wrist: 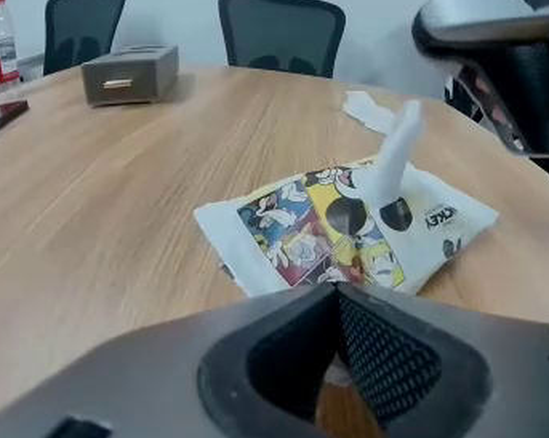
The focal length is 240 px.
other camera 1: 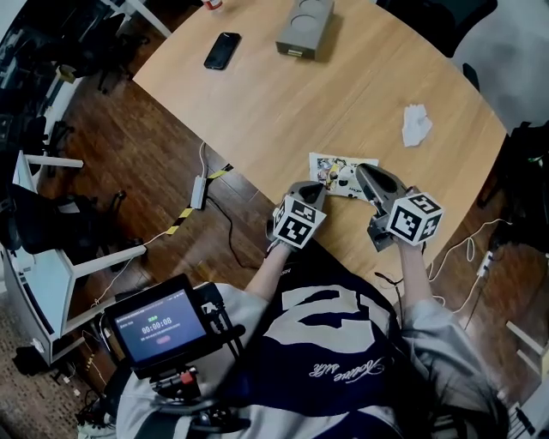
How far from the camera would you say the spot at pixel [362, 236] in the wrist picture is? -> Roughly 12.0 centimetres.
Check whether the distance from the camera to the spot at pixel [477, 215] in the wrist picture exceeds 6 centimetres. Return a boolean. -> True
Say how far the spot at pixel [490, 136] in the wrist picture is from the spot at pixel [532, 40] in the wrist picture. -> Roughly 46.5 centimetres.
